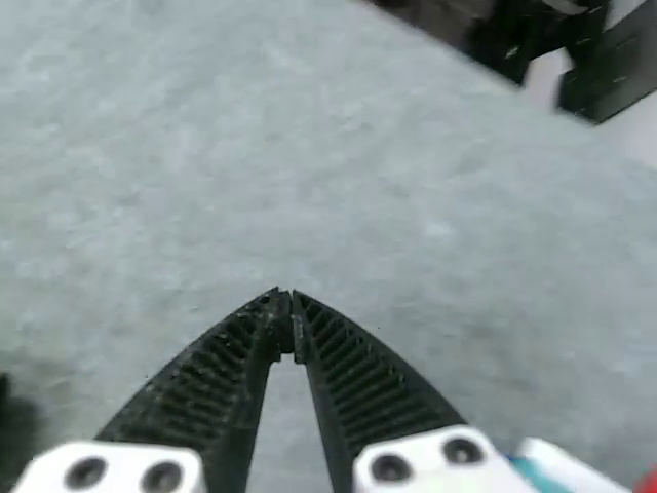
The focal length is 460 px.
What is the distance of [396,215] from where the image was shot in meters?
0.240

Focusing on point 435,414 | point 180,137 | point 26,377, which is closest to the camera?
point 435,414

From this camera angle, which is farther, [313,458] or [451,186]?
[451,186]

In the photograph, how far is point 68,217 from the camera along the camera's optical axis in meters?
0.210

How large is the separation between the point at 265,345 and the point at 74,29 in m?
0.210

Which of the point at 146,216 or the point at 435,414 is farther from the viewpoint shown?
the point at 146,216

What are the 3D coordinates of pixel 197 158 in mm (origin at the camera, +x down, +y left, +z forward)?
(-39, 61, 228)

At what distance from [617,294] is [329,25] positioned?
21.4 cm

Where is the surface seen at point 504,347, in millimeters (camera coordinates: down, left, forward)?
(54, -90, 232)

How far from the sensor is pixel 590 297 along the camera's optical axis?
24.7 cm

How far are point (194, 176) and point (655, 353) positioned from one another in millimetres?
255

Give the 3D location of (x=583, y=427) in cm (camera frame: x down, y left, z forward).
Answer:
(9.2, -12.7, 22.8)

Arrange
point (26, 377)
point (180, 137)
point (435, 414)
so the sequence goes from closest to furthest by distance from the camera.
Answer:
point (435, 414), point (26, 377), point (180, 137)

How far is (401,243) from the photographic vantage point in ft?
0.776

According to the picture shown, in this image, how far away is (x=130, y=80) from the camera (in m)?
0.233

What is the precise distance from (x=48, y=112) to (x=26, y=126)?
1.2 centimetres

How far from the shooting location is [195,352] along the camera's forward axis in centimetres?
10.3

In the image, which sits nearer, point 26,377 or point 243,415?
point 243,415

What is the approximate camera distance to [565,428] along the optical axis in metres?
0.227

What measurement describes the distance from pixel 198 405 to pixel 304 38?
218mm

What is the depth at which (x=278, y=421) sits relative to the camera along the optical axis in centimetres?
20.3

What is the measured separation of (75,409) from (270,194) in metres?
0.124

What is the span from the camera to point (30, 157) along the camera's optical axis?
21.4 centimetres
